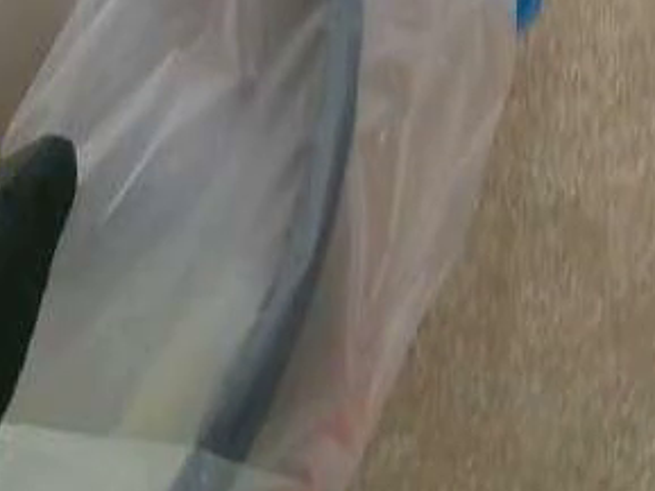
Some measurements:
> does the surface at 499,336 sit further than 20 centimetres away from the lens
[A] No
[B] Yes
B
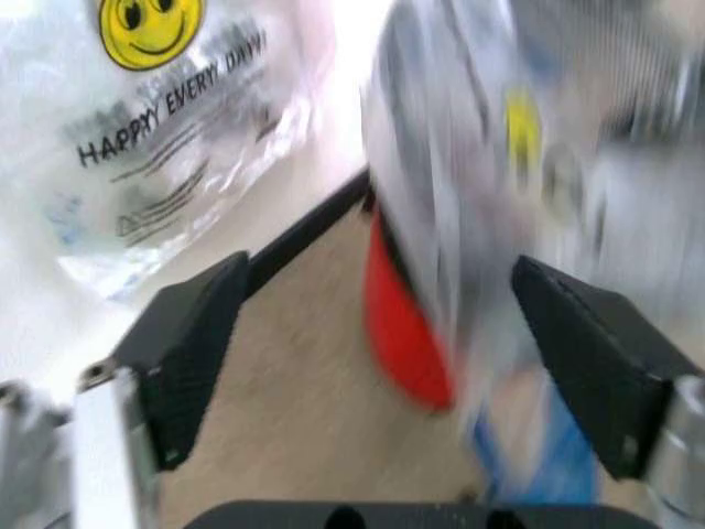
> does the surface at 317,251 sit further than 34 centimetres away from the lens
[A] Yes
[B] No
A
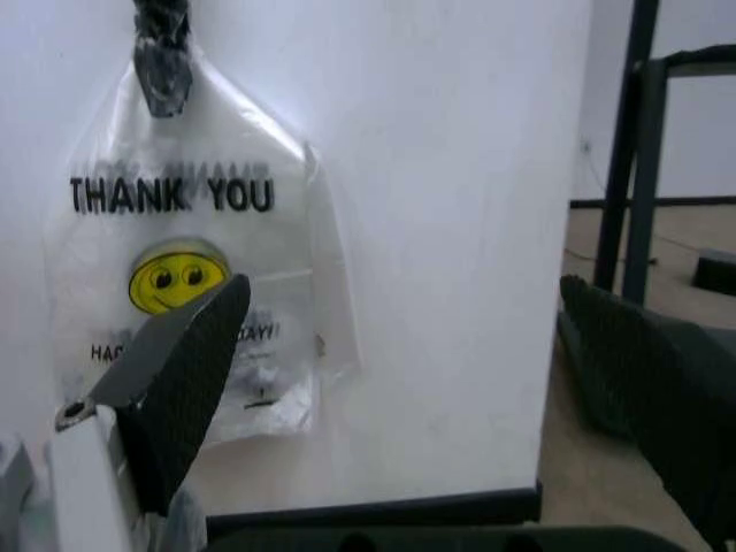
> does the surface at 435,122 sit further than 21 centimetres away from the lens
[A] No
[B] Yes
B
